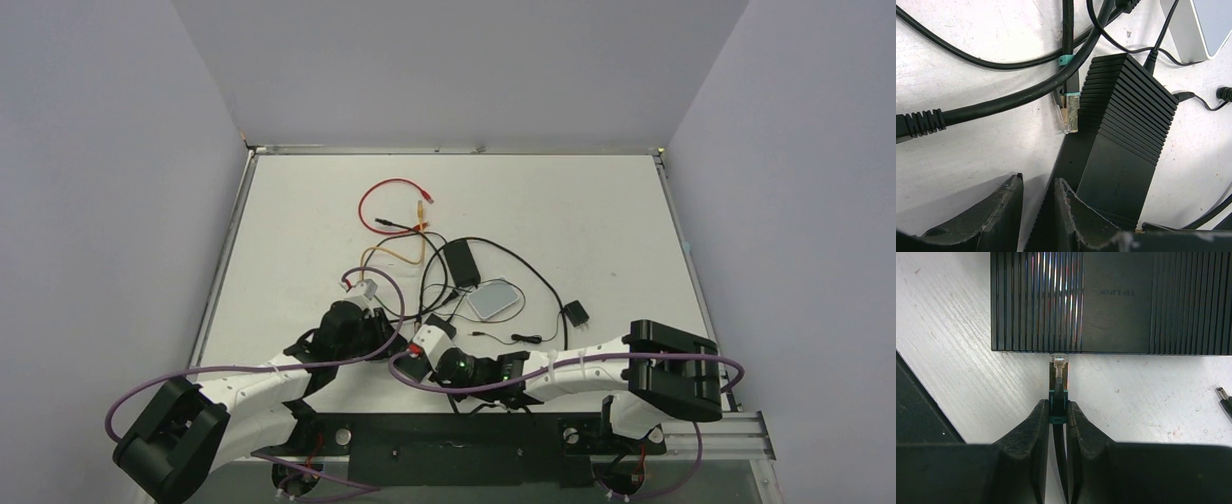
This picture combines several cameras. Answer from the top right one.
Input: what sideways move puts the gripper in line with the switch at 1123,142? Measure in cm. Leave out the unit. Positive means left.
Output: -5.1
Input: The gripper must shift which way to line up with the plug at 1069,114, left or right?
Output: right
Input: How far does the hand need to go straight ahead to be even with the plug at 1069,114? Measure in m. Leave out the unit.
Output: 0.033
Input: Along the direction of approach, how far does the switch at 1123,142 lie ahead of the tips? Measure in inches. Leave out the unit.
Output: 1.0
